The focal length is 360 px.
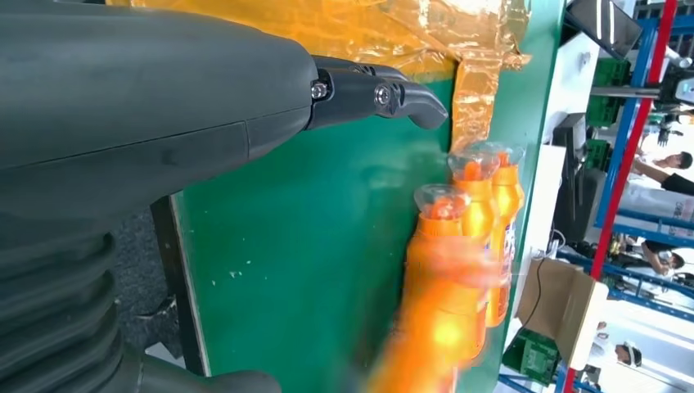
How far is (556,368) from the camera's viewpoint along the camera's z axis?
9.586ft

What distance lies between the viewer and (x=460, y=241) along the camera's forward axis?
37.2 cm

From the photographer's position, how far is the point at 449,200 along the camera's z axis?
14.67 inches

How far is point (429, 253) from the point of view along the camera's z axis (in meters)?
0.38

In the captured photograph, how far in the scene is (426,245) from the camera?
378 mm

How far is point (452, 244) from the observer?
37.1 centimetres
